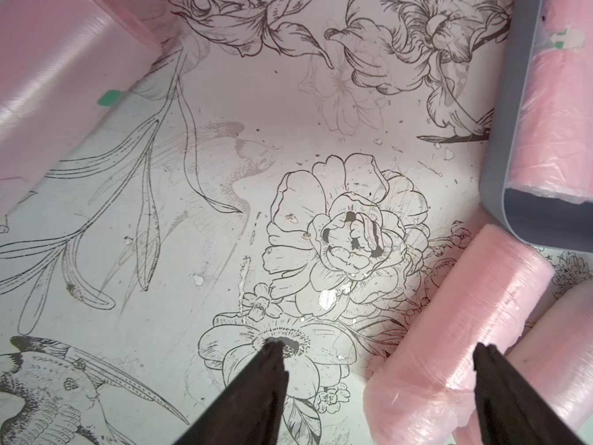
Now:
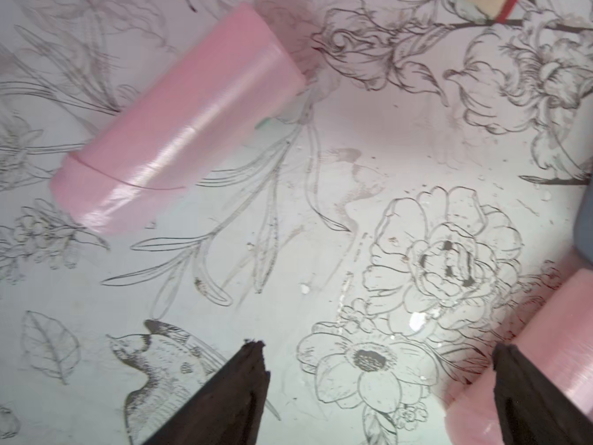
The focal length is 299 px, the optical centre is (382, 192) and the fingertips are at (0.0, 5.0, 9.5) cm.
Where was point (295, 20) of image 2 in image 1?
out of view
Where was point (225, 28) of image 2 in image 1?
out of view
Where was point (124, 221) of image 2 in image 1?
out of view
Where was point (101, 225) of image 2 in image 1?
out of view
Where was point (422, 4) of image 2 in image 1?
out of view
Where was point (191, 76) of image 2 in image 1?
out of view
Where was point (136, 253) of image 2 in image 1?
out of view
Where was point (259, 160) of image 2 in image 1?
[125, 143]
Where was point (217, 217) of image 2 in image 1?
[84, 211]
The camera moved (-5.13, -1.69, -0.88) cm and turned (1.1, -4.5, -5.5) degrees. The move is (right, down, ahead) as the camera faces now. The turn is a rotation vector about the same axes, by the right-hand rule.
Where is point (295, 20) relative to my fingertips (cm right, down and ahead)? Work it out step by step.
Match in image 1: out of view, so can't triangulate
Estimated depth ≈ 18.3 cm
Right of the camera ≈ -5.3 cm
Down from the camera ≈ -9.9 cm
From the fingertips = (right, down, depth) − fingertips = (-5.3, -9.9, 18.3) − (0.0, 5.0, 9.5) = (-5.3, -14.9, 8.8) cm
Would the fingertips close on that exact spot? no
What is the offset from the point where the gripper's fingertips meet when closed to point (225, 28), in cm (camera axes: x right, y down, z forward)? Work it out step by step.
Match in image 1: out of view, so can't triangulate
Estimated depth ≈ 14.4 cm
Right of the camera ≈ -7.6 cm
Down from the camera ≈ -7.4 cm
From the fingertips = (right, down, depth) − fingertips = (-7.6, -7.4, 14.4) − (0.0, 5.0, 9.5) = (-7.6, -12.4, 4.9) cm
Would the fingertips close on that exact spot? no
